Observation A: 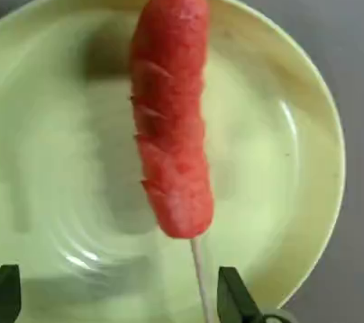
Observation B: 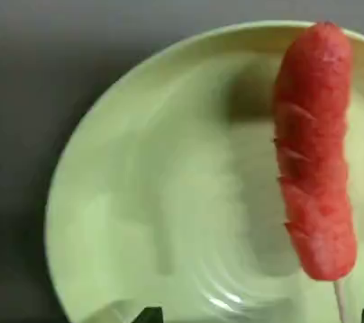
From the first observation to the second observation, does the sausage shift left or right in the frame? right
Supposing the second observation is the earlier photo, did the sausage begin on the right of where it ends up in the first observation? yes
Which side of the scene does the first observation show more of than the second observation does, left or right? right
